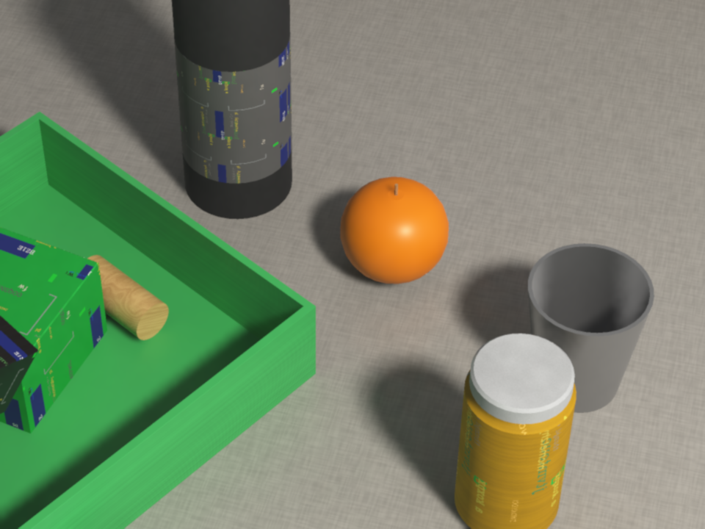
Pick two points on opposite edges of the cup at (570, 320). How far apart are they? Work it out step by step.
True size ≈ 8.1 cm
Edges: (529, 303), (634, 347)
Apparent size = √((634 − 529)² + (347 − 303)²) = 114 px
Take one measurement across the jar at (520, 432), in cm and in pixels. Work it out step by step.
True size ≈ 7.1 cm
Edges: (460, 427), (569, 437)
Apparent size = √((569 − 460)² + (437 − 427)²) = 109 px
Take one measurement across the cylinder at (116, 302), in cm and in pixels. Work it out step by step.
True size ≈ 3.2 cm
Edges: (108, 315), (133, 281)
Apparent size = √((133 − 108)² + (315 − 281)²) = 42 px
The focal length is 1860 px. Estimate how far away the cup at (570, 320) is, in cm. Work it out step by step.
Depth = focal length × true size ÷ apparent size = 1860 × 8.1 ÷ 114 = 132.2 cm
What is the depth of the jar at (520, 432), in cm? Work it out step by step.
Depth = focal length × true size ÷ apparent size = 1860 × 7.1 ÷ 109 = 121.2 cm
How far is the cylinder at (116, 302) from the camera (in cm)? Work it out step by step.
Depth = focal length × true size ÷ apparent size = 1860 × 3.2 ÷ 42 = 141.7 cm
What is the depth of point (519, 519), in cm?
125.3
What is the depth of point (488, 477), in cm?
122.7
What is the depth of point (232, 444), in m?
1.33
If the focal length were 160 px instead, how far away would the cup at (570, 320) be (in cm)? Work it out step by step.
Depth = focal length × true size ÷ apparent size = 160 × 8.1 ÷ 114 = 11.4 cm
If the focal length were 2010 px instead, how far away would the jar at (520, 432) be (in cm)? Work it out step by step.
Depth = focal length × true size ÷ apparent size = 2010 × 7.1 ÷ 109 = 130.9 cm
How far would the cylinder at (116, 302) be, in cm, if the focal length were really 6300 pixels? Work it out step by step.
Depth = focal length × true size ÷ apparent size = 6300 × 3.2 ÷ 42 = 480.0 cm
